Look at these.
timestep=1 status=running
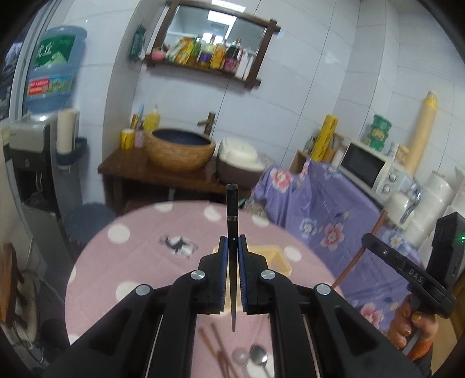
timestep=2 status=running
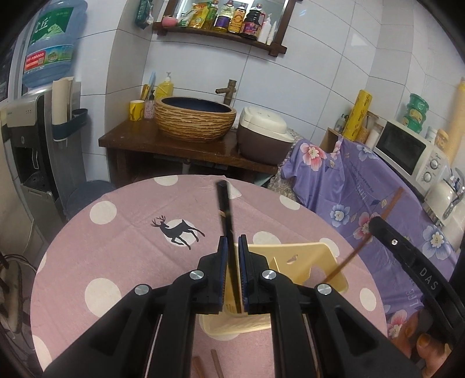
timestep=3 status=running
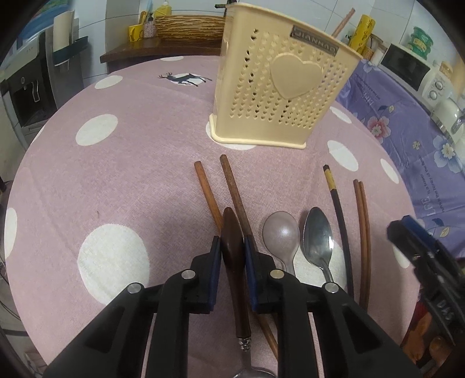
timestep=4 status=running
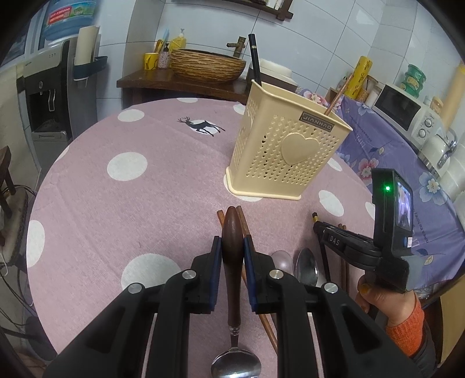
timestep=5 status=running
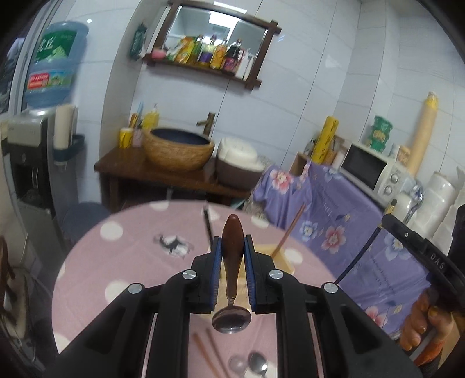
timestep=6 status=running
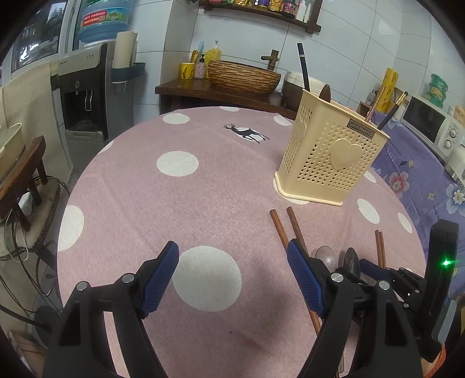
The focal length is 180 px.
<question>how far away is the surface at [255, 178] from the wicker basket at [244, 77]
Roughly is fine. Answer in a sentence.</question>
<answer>As the crow flies, the wicker basket at [244, 77] to the surface at [255, 178] is 61 cm.</answer>
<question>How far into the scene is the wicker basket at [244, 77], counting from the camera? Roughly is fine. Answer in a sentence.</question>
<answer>The camera sees the wicker basket at [244, 77] at a depth of 65 cm.</answer>
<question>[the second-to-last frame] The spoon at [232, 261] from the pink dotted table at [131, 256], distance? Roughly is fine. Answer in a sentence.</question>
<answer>The distance of the spoon at [232, 261] from the pink dotted table at [131, 256] is about 35 cm.</answer>
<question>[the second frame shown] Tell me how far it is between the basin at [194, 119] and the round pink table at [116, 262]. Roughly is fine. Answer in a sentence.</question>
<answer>The round pink table at [116, 262] lies at a distance from the basin at [194, 119] of about 54 cm.</answer>
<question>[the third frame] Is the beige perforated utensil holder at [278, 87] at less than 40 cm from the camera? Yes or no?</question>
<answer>yes</answer>
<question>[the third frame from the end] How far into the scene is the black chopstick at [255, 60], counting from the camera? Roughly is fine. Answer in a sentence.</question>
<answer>The picture puts the black chopstick at [255, 60] at a depth of 17 cm.</answer>
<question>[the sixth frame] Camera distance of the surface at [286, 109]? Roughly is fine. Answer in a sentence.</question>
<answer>The camera's distance to the surface at [286, 109] comes out to 70 cm.</answer>
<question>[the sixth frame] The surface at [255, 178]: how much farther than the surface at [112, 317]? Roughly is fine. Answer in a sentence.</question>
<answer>Relative to the surface at [112, 317], the surface at [255, 178] is further back by 18 cm.</answer>
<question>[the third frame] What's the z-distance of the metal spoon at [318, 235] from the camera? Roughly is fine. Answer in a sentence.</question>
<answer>The distance between the lens and the metal spoon at [318, 235] is 14 cm.</answer>
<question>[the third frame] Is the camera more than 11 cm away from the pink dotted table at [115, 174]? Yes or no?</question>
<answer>yes</answer>
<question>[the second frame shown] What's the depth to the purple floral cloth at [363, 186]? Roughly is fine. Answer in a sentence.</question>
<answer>The purple floral cloth at [363, 186] is at a depth of 73 cm.</answer>
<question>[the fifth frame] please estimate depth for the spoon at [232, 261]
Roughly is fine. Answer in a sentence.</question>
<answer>The spoon at [232, 261] sits 12 cm from the camera.</answer>
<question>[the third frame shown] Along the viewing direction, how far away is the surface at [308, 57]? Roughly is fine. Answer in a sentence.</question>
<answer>Along the camera's viewing axis, the surface at [308, 57] is 12 cm out.</answer>
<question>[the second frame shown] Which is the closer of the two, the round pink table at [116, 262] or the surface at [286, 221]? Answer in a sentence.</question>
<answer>Between the round pink table at [116, 262] and the surface at [286, 221], the one closer to the camera is the round pink table at [116, 262].</answer>
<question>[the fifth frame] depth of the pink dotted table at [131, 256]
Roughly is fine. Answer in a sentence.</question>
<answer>Seen from the camera, the pink dotted table at [131, 256] lies at a depth of 36 cm.</answer>
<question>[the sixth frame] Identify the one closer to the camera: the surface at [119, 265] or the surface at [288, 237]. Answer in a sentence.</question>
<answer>Between the surface at [119, 265] and the surface at [288, 237], the one closer to the camera is the surface at [119, 265].</answer>
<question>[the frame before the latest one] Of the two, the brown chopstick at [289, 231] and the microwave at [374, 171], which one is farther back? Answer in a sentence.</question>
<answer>Of the pair the brown chopstick at [289, 231] and the microwave at [374, 171], the one farther out is the microwave.</answer>
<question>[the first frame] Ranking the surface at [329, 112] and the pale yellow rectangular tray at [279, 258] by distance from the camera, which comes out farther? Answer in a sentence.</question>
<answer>Of the surface at [329, 112] and the pale yellow rectangular tray at [279, 258], the one farther from the camera is the surface at [329, 112].</answer>
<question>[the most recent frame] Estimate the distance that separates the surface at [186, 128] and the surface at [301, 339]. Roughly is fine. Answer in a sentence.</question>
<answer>Measured in 3D, the distance from the surface at [186, 128] to the surface at [301, 339] is 42 cm.</answer>
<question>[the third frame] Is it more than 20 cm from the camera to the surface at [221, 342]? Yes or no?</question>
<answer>no</answer>
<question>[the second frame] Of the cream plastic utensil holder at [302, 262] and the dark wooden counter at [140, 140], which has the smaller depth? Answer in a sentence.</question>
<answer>The cream plastic utensil holder at [302, 262] and the dark wooden counter at [140, 140] differ in depth, and the closer of them is the cream plastic utensil holder.</answer>
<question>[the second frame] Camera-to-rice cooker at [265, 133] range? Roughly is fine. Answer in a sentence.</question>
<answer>The rice cooker at [265, 133] lies at roughly 61 cm from the camera.</answer>
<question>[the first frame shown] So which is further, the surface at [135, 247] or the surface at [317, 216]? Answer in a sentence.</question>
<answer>Out of the surface at [135, 247] and the surface at [317, 216], the one further from the camera is the surface at [317, 216].</answer>
